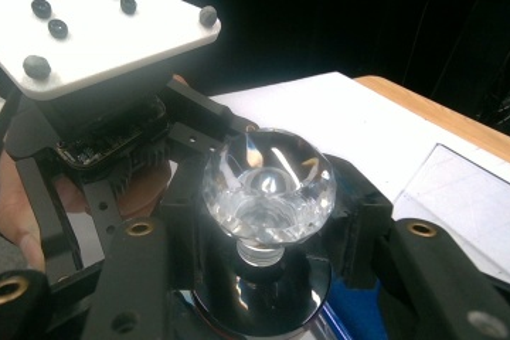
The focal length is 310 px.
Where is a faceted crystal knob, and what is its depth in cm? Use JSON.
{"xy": [268, 180], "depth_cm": 7.6}
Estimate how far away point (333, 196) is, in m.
0.08
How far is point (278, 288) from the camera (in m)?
0.09
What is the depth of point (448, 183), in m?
0.22
